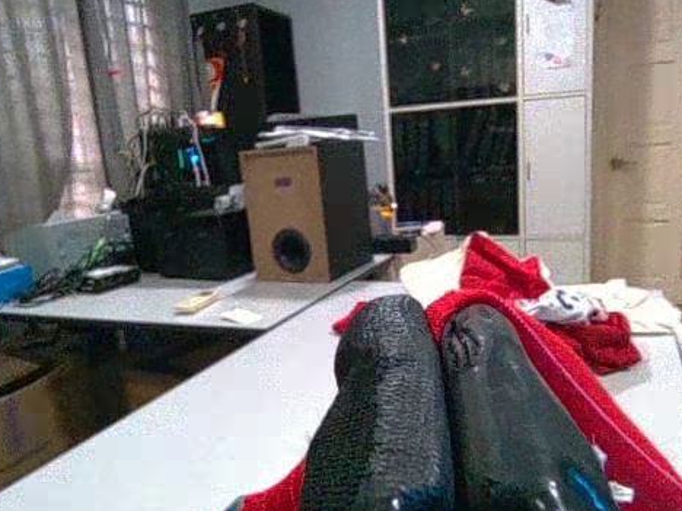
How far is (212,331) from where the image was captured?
115.7 centimetres

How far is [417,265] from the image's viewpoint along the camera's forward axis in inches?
42.40

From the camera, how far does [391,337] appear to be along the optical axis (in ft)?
0.262

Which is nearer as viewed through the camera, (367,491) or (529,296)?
(367,491)

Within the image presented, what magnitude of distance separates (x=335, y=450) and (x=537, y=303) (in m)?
0.798

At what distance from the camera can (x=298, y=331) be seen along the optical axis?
1.082m

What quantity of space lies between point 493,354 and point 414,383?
1.3cm

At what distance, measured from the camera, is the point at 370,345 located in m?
0.079

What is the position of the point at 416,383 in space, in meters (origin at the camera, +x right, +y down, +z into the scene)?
(0.009, 0.015, 0.069)

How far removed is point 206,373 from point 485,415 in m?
0.905

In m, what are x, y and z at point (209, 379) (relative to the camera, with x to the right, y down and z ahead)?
(-0.198, 0.188, 0.899)

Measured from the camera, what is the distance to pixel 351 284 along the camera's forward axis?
137.9 centimetres

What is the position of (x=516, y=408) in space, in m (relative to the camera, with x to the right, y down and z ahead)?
(0.020, 0.017, 0.064)

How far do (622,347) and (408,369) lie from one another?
34.27 inches

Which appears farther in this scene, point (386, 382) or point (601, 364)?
point (601, 364)

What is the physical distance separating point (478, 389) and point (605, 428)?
44mm

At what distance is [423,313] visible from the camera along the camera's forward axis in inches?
3.64

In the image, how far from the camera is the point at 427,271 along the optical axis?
1039mm

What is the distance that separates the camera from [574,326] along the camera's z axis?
823mm
